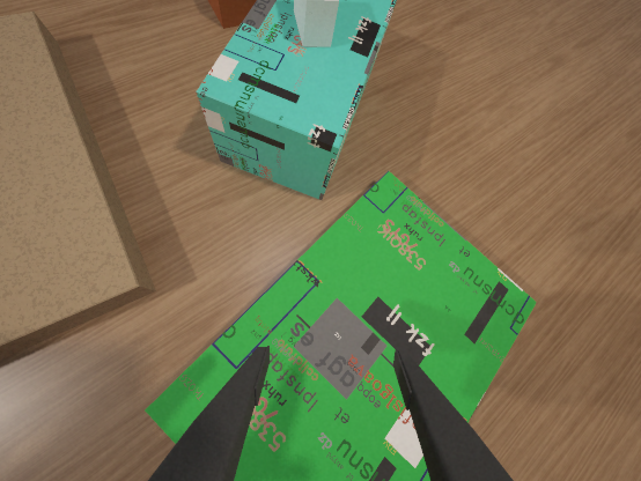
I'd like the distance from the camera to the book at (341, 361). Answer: Close to 190mm.
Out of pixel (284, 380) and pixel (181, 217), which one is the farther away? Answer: Pixel (181, 217) sits farther back.
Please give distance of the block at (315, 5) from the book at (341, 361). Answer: I get 228mm.
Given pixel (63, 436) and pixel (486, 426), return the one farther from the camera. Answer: Pixel (486, 426) is the more distant one.
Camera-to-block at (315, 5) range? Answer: 171mm.
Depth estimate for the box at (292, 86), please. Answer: 184mm, roughly.
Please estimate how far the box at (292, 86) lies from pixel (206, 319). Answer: Approximately 174mm.
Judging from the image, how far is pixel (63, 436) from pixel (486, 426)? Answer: They're about 291mm apart.
